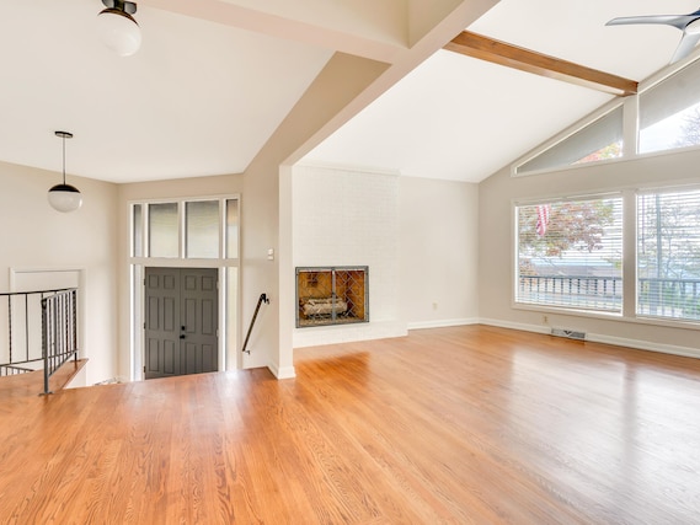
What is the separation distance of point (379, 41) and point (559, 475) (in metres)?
2.66

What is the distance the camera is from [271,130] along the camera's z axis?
12.9 ft

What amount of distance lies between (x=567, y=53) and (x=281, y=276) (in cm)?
432

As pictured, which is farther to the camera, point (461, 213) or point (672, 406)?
point (461, 213)

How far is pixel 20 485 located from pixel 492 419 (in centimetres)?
319

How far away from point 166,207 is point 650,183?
7662 mm

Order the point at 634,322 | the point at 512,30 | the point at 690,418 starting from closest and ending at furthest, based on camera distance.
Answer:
the point at 690,418
the point at 512,30
the point at 634,322

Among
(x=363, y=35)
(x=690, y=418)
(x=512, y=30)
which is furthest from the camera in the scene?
(x=512, y=30)

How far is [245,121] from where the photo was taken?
3622 millimetres

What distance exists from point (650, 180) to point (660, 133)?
65 cm

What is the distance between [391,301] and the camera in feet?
19.1

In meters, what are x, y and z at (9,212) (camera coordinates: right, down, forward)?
(-4.91, -0.73, 4.87)

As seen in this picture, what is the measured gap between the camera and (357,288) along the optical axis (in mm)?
5715

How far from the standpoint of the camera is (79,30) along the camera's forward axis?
82.7 inches

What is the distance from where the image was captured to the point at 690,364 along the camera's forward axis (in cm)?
436

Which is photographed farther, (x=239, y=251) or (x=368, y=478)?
(x=239, y=251)

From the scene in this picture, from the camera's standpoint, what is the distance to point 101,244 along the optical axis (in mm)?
6053

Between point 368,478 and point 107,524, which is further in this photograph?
point 368,478

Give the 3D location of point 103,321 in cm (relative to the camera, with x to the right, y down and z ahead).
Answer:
(-438, 105, 605)

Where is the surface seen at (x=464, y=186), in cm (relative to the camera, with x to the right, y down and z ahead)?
(225, -151, 690)

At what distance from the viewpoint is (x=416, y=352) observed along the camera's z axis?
4891 millimetres

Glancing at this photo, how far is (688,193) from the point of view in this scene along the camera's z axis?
15.6 feet

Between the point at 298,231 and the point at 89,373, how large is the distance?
4.38 m
